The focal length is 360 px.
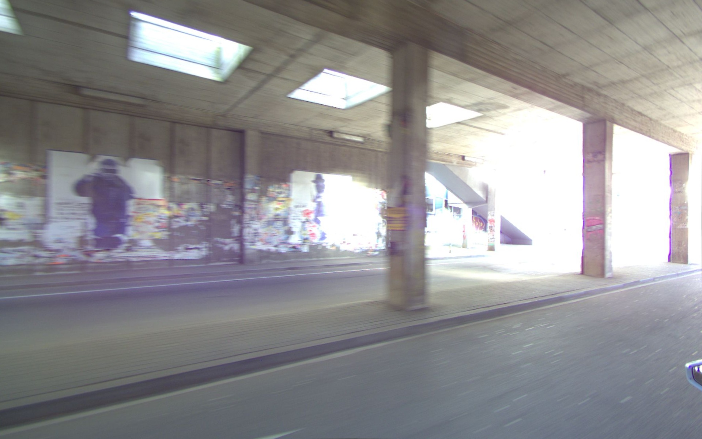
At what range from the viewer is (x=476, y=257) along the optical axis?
51.1 feet

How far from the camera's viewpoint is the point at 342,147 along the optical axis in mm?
14830

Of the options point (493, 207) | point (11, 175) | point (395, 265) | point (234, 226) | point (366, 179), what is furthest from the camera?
point (493, 207)

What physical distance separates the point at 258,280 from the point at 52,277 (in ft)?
16.5

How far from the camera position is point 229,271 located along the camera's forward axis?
424 inches

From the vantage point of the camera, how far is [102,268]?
10296 mm

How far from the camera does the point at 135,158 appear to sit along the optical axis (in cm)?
1077

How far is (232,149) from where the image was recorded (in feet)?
40.6

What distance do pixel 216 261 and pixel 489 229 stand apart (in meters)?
15.0

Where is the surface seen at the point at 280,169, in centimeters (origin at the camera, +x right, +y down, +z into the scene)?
(-270, -187, 1326)

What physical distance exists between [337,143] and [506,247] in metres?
12.4

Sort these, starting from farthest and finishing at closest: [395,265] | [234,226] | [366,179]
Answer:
[366,179] > [234,226] > [395,265]

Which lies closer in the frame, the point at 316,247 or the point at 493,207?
the point at 316,247

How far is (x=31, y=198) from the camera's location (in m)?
9.46

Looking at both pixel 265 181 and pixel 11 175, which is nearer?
pixel 11 175

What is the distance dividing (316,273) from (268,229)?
11.6 feet

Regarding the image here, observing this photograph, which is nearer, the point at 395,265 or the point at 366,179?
the point at 395,265

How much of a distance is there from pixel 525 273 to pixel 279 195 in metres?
8.57

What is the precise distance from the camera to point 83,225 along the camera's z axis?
33.1 ft

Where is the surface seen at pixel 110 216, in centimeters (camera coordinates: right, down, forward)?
(-704, -16, 1043)

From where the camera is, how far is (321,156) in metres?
14.3

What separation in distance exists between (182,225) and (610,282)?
12.0 meters

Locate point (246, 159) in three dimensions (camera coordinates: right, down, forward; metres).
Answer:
(-3.68, -2.07, 12.41)
